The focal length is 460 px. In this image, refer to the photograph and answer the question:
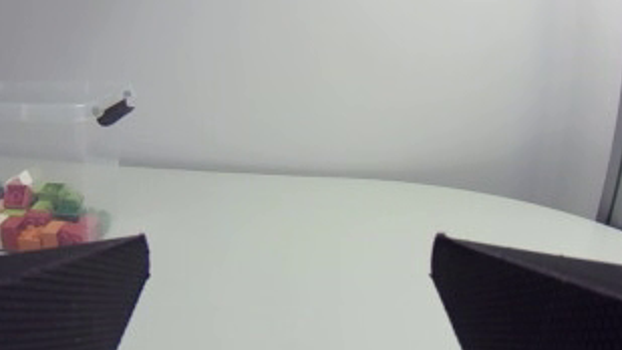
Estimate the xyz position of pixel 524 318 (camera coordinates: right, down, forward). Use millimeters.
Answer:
(36, 25, 70)

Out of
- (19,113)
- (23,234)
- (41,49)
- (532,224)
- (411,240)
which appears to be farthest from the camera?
(41,49)

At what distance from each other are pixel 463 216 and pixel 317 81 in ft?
1.109

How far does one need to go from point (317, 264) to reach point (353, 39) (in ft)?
1.394

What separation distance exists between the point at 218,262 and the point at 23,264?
0.449 m

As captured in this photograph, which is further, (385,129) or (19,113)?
(385,129)

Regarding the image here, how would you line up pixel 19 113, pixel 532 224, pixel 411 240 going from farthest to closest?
pixel 532 224
pixel 411 240
pixel 19 113

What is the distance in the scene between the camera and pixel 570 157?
860 mm

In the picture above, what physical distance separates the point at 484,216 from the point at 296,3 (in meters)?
0.465

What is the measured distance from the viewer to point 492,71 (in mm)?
794

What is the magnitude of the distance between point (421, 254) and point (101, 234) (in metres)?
0.387

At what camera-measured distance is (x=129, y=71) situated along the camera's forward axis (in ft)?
2.488

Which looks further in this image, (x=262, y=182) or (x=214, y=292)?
(x=262, y=182)

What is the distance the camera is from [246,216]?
2.050 feet

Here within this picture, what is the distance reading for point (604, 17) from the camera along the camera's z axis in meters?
0.768

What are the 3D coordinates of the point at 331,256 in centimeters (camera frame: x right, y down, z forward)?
(2.4, 9.6, 53.3)

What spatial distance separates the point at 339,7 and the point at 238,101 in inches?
9.48

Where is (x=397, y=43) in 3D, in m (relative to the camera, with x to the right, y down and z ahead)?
(0.153, -0.229, 0.770)

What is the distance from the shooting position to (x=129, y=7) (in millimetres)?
722

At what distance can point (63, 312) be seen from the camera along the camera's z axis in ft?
0.219

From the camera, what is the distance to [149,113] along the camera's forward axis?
785mm

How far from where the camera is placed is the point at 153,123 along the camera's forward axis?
0.791 m

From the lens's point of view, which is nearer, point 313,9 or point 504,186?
point 313,9
